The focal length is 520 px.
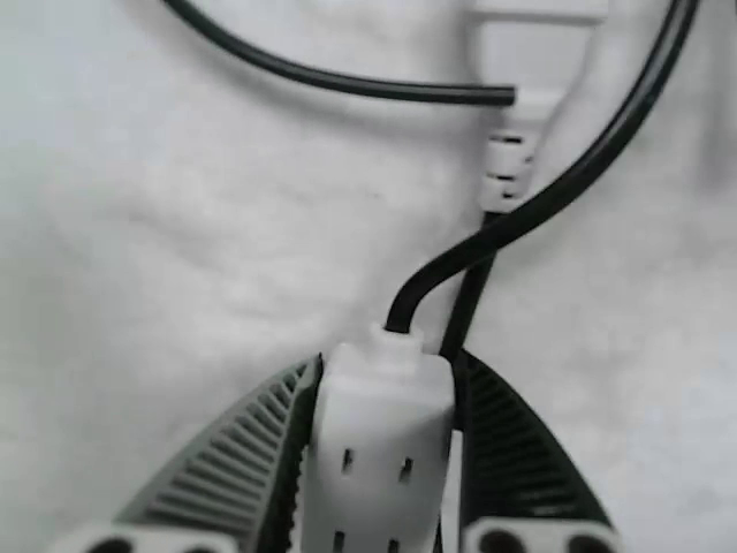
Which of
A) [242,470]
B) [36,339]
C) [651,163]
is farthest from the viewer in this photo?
[36,339]

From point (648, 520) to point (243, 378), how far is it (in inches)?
4.91

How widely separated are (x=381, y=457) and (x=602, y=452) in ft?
0.249

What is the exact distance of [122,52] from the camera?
0.106 meters

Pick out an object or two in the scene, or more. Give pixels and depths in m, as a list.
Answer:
- white outlet socket (378, 445): 0.100 m

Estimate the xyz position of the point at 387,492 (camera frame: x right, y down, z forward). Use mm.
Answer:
(4, 42, 101)

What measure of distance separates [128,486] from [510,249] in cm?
12.7

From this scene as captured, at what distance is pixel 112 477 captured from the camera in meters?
0.151

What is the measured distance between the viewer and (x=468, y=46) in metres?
0.103

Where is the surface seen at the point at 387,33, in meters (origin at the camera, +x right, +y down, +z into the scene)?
(0.004, -0.048, 0.103)

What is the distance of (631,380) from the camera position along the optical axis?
13.4cm

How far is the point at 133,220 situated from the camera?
4.72 inches

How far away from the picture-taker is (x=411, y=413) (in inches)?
3.92

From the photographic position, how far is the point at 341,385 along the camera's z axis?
10.1 centimetres

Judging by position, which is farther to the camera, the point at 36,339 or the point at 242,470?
the point at 36,339

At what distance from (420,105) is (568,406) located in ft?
0.282

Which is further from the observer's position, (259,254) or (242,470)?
(259,254)

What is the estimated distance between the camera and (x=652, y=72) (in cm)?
9.2
